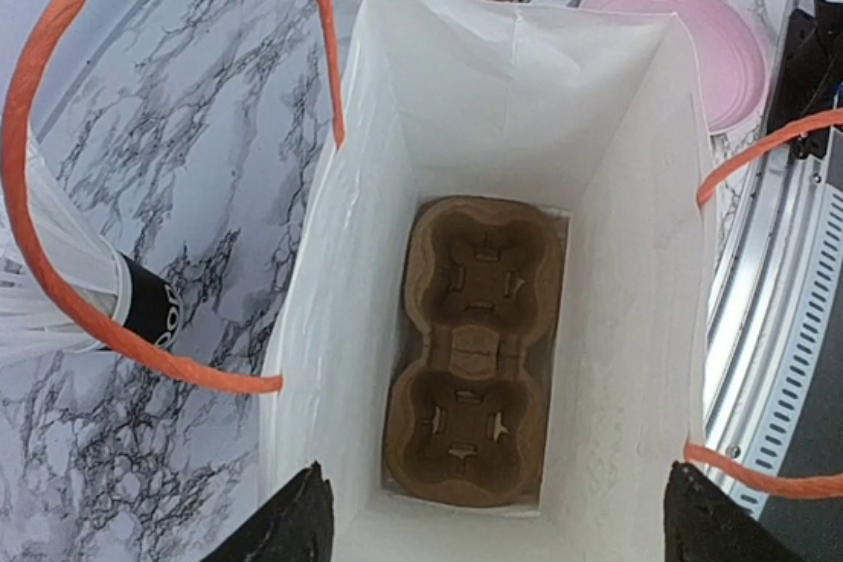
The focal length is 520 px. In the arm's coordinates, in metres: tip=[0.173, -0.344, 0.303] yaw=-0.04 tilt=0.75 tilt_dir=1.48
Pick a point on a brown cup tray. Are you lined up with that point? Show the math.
Brown cup tray: pixel (476, 373)
Going straight down, the gripper lands at: (480, 423)
Error right in the picture ≈ -0.003 m
Error up in the picture ≈ 0.036 m
Picture right, in the arm's axes = (cos(yaw), sin(yaw)) = (cos(-0.04), sin(-0.04)) = (0.999, -0.040)
Picture up, in the arm's axes = (-sin(yaw), cos(yaw)) = (0.040, 0.999)
Move = error right × picture right + error up × picture up = -0.003 × (0.999, -0.040) + 0.036 × (0.040, 0.999) = (-0.002, 0.036) m
Goal = tip + move = (0.173, -0.344) + (-0.002, 0.036) = (0.171, -0.308) m
Distance to move = √((-0.002)² + 0.036²) = 0.036 m
Lined up (within 0.02 m)? 0.036 ≥ 0.02, so no
